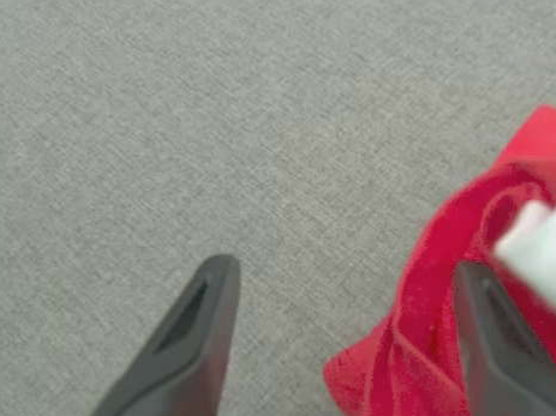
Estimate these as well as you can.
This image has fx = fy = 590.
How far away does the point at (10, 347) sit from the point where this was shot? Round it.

Somewhere near 0.20 metres.

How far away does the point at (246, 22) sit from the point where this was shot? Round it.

Somewhere near 0.26 metres.

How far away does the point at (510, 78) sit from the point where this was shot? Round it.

Somewhere near 0.22 metres.

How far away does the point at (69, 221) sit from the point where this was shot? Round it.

Somewhere near 0.22 metres.

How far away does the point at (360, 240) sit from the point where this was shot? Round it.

Somewhere near 0.19 metres.

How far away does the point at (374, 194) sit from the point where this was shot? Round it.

Somewhere near 0.20 metres.

